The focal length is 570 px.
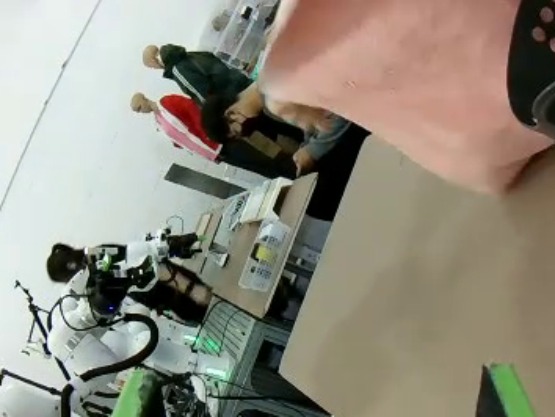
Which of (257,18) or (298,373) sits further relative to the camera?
(257,18)

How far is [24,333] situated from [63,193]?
3.274 ft

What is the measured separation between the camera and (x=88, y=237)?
12.217 feet

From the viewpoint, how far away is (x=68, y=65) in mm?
3644

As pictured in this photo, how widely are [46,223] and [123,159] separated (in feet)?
2.251

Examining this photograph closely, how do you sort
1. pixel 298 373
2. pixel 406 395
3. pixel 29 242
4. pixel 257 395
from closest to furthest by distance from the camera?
pixel 406 395 → pixel 298 373 → pixel 257 395 → pixel 29 242

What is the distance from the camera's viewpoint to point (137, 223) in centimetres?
382.4

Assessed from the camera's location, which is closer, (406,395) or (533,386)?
(533,386)

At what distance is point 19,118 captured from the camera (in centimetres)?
354.9

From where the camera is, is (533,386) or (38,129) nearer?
(533,386)

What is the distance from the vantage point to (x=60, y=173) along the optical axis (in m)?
3.649

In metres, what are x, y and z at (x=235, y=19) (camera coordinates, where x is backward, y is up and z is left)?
(-3.920, 1.356, 0.303)

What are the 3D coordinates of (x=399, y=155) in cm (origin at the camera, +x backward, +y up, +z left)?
(-111.4, 10.6, -24.2)

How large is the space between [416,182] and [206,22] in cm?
330.5

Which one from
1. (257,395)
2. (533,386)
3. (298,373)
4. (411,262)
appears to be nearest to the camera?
(533,386)

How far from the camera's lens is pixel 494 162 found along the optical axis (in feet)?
2.151

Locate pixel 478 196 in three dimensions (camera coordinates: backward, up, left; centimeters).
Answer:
(-78.5, 1.8, -29.0)

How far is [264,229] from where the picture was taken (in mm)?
2272

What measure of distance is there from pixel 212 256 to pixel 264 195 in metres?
0.588

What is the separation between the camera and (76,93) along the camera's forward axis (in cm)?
366.8

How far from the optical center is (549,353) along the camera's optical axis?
0.532 m

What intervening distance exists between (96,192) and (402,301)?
3206 mm

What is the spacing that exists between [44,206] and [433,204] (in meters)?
3.272
